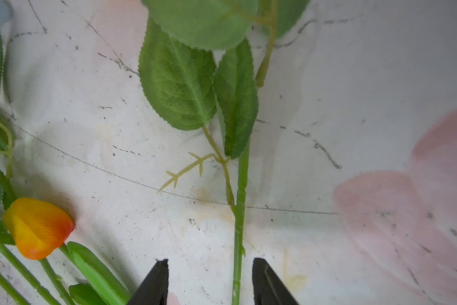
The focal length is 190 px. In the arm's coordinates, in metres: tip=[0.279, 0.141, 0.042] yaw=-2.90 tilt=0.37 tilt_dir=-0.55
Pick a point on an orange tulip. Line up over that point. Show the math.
Orange tulip: at (37, 226)
Where the gripper would land: (222, 235)
Offset right in the image ≈ -0.128 m
Offset up in the image ≈ 0.000 m
Image right, in the arm's axes = (cos(yaw), sin(yaw)) = (cos(-2.90), sin(-2.90)) = (-0.971, -0.239)
Image up, in the arm's axes = (-sin(yaw), cos(yaw)) = (0.239, -0.971)
Move = offset right × image right + offset up × image up = -0.128 × (-0.971, -0.239) + 0.000 × (0.239, -0.971) = (0.124, 0.031) m
Target = tip + move = (0.279, 0.141) + (0.124, 0.031) = (0.403, 0.172) m
Distance to move = √(0.124² + 0.031²) = 0.128 m
Lined up to begin with (within 0.02 m)? 0.128 ≥ 0.02, so no
